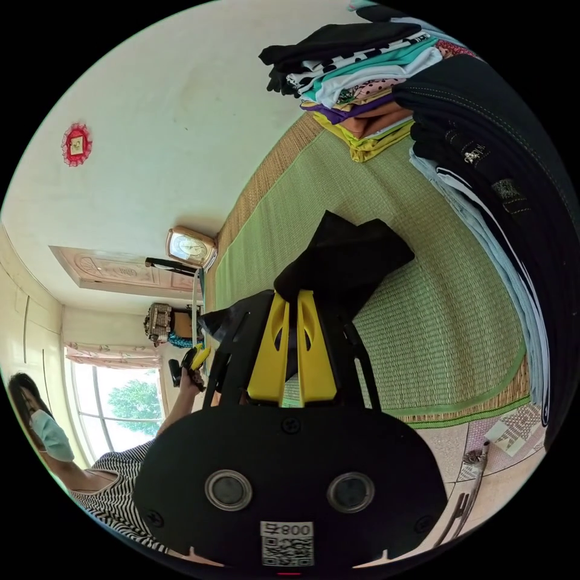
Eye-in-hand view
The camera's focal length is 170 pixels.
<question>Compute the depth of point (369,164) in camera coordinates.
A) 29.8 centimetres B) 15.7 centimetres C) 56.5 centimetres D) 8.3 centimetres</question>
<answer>A</answer>
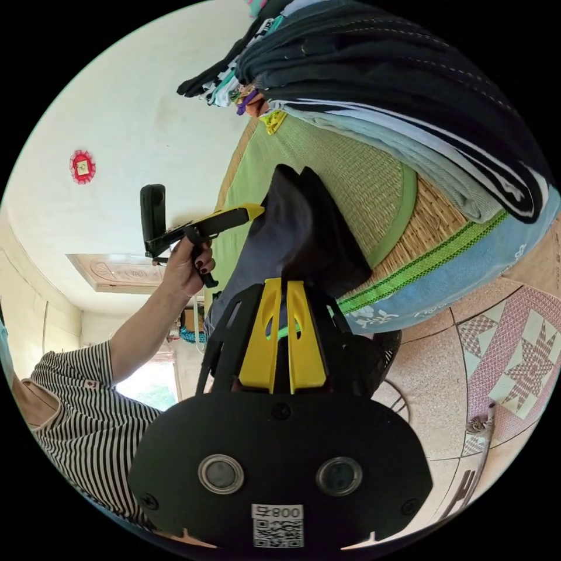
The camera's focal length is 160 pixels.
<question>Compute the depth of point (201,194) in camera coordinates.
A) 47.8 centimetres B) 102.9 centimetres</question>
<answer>B</answer>
